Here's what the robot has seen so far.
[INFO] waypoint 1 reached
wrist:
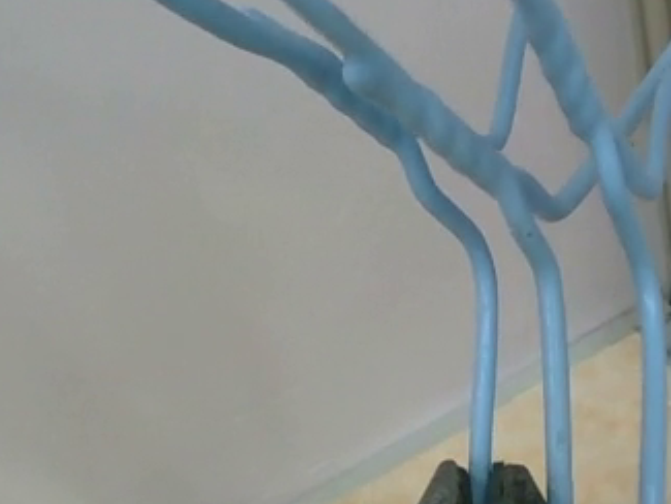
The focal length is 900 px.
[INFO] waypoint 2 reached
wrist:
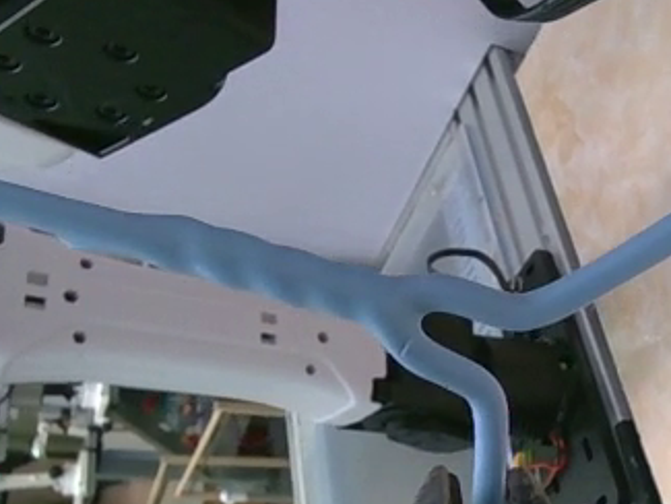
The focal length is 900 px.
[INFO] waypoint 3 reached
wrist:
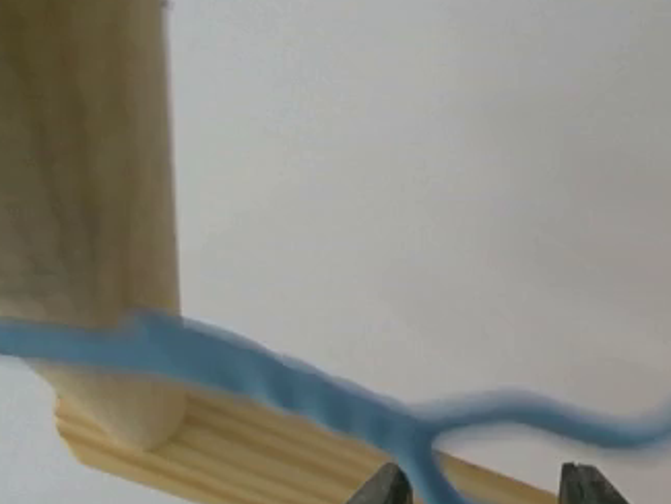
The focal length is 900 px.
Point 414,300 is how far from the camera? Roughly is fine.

~20 in

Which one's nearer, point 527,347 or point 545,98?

point 545,98

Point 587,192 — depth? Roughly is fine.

~17 in

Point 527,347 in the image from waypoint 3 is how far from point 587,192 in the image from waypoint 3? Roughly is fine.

~4 in

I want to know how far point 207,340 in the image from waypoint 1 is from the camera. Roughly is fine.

~24 in

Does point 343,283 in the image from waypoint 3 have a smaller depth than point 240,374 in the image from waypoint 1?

yes

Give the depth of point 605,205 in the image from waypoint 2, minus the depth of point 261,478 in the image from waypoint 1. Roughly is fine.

-6 in

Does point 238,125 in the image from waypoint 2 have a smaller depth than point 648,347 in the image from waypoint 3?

no

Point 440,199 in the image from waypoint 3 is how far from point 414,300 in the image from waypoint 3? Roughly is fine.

~3 in

